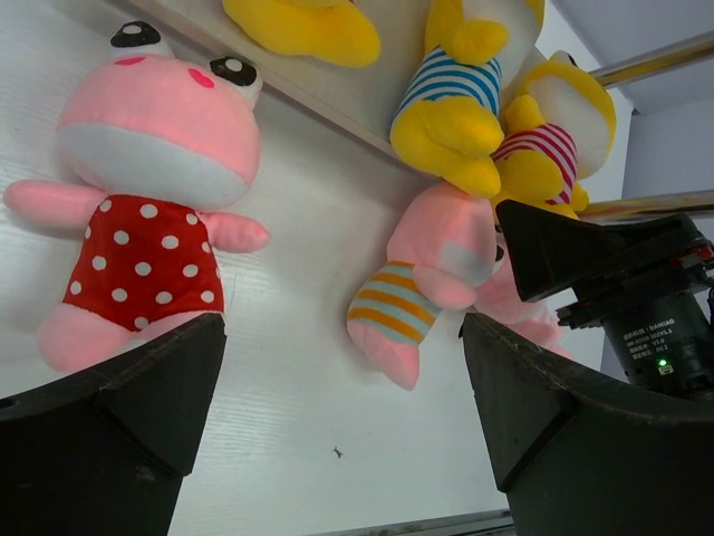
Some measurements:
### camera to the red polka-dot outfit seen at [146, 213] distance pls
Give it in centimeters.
23.3 cm

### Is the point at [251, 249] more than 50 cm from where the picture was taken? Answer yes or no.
No

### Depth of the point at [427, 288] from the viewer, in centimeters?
35.2 cm

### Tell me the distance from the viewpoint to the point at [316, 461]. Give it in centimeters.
38.3 cm

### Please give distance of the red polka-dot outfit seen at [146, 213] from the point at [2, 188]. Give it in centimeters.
9.2 cm

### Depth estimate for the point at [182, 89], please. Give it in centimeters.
22.1 cm

